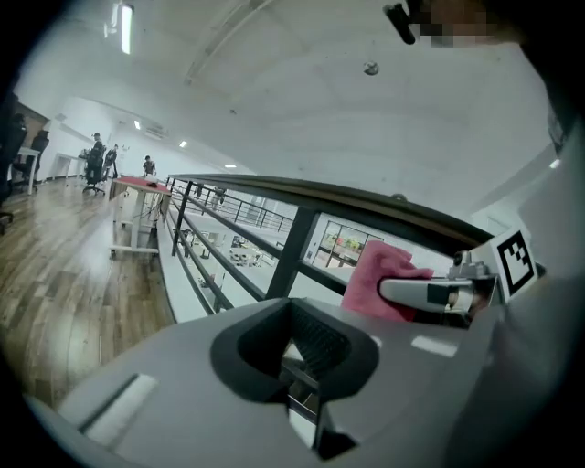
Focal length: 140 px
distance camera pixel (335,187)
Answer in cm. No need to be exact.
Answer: 29 cm
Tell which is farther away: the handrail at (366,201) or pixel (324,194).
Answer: Pixel (324,194)
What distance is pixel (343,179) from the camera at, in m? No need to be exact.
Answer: 4.85 m
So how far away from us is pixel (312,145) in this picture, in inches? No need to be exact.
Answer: 147 in
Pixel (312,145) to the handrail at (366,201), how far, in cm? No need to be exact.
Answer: 437 cm
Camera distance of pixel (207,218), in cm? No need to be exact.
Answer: 363 cm
